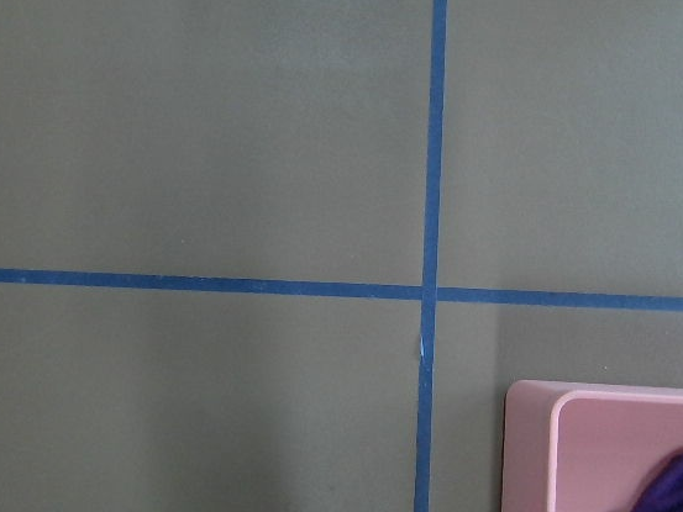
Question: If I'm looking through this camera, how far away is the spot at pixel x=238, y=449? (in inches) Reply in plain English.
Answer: The camera is separated from the spot at pixel x=238, y=449 by 15.7 in.

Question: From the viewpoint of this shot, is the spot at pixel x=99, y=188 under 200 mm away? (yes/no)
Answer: no

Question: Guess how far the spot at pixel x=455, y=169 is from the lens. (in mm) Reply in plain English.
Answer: The camera sees the spot at pixel x=455, y=169 at a depth of 417 mm.

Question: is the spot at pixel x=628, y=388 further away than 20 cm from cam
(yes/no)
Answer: yes

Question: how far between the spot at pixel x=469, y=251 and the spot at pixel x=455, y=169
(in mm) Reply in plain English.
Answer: The actual distance between the spot at pixel x=469, y=251 and the spot at pixel x=455, y=169 is close to 60 mm.

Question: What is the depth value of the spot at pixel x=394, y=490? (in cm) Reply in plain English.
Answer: Relative to the camera, the spot at pixel x=394, y=490 sits at a depth of 40.0 cm.

